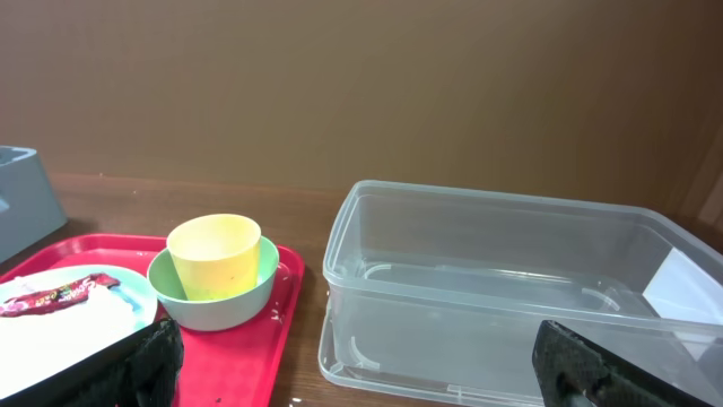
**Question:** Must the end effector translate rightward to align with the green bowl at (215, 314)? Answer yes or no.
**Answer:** no

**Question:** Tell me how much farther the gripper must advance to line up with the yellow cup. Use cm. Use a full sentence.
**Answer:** The gripper's remaining advance to be level with the yellow cup is 21.2 cm.

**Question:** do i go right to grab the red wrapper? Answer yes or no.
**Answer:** no

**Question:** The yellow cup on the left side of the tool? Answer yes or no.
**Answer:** yes

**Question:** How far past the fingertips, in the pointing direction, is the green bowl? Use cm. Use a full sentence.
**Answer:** The forward offset of the green bowl from the gripper's fingertips along the approach axis is 16.8 cm.

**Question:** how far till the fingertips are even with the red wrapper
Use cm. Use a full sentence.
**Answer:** The remaining forward travel before the fingers are even with the red wrapper is 17.7 cm.

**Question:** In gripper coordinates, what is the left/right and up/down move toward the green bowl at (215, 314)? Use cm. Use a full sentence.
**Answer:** Aligning the claw with the green bowl at (215, 314) in gripper coordinates takes 12.2 cm to the left and 14.3 cm down.

